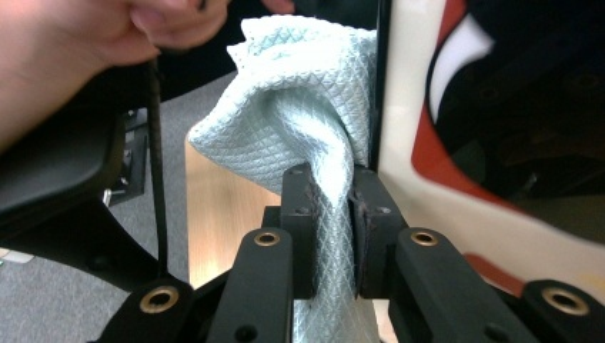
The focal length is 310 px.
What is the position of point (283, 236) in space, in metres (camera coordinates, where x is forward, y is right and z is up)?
(0.070, -0.004, -0.015)

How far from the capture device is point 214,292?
6.5 centimetres

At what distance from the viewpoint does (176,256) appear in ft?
3.29

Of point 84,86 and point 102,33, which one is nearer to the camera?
point 102,33

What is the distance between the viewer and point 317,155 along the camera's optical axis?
9.2cm

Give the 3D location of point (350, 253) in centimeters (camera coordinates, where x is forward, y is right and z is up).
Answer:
(8.2, 1.3, -2.2)

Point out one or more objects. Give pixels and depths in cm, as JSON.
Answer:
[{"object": "waffle-weave cloth", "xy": [300, 92], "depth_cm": 8.9}]

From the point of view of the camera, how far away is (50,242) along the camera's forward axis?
269 millimetres

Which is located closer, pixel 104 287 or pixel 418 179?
pixel 418 179

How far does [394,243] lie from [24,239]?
30.5 centimetres

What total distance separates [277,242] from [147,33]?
0.464 ft

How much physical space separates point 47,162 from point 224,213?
5.30 inches

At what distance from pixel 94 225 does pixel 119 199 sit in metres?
1.03

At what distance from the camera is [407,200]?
10.3 cm

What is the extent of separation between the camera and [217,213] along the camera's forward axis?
0.936ft

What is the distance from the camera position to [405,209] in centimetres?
10.6

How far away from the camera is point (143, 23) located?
0.15 meters

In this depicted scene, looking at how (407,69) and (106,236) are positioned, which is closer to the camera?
(407,69)
